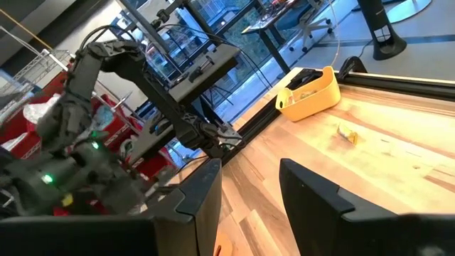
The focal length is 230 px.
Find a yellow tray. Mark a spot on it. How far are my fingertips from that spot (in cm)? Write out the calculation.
Where the fingertips would meet: pixel (254, 168), depth: about 10.9 cm
Yellow tray: pixel (299, 103), depth: about 55.5 cm
Forward = object depth - fingertip depth = 55.5 - 10.9 = 44.6 cm
Right of the fingertips: about 15.1 cm
Down from the fingertips: about -7.9 cm
Total distance = sqrt(forward^2 + right^2 + down^2) = sqrt(44.6^2 + 15.1^2 + (-7.9)^2) = 47.7 cm
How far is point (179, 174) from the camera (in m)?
0.820
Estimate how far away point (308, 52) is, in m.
3.133
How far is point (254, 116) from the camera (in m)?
0.737
